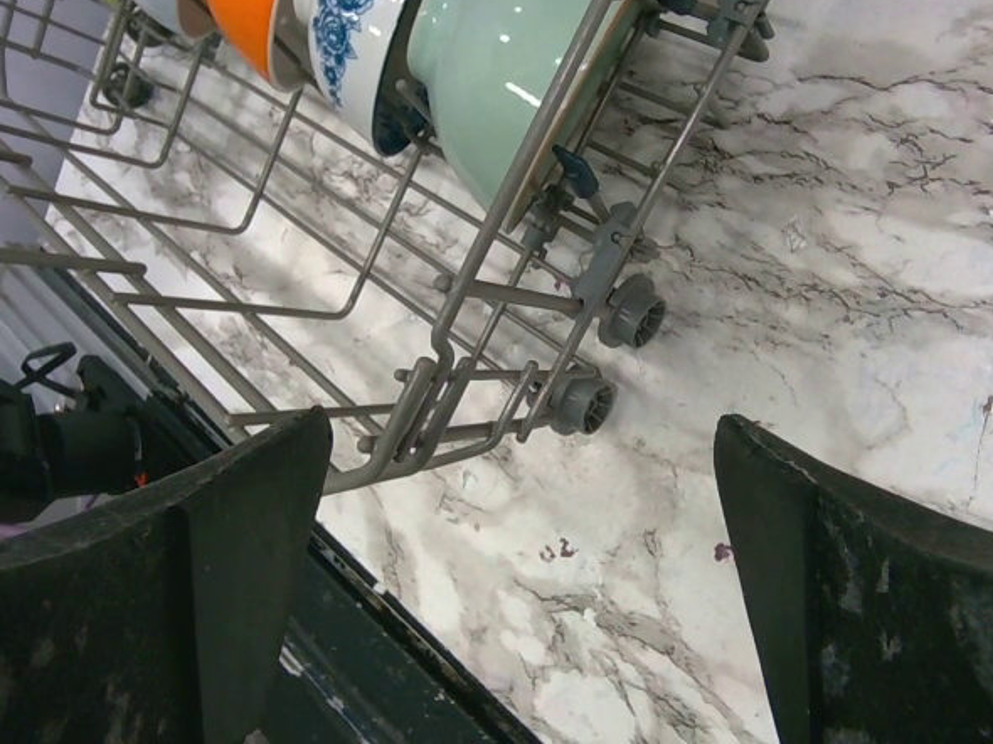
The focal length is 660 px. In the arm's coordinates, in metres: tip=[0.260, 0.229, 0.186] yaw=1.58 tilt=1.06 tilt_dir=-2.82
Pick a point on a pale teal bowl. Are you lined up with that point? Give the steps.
Pale teal bowl: at (502, 7)
Spot straight below the gripper: (717, 420)
Error right in the picture ≈ -0.024 m
Error up in the picture ≈ 0.128 m
Picture right, in the arm's axes = (cos(yaw), sin(yaw)) = (cos(1.58), sin(1.58)) = (-0.009, 1.000)
Picture up, in the arm's axes = (-sin(yaw), cos(yaw)) = (-1.000, -0.009)
Move = error right * picture right + error up * picture up = -0.024 * (-0.009, 1.000) + 0.128 * (-1.000, -0.009) = (-0.128, -0.025) m
Goal = tip + move = (0.260, 0.229) + (-0.128, -0.025) = (0.132, 0.204) m
Distance to move = sqrt((-0.128)^2 + (-0.025)^2) = 0.130 m
Lined up (within 0.02 m)? 0.130 >= 0.02, so no
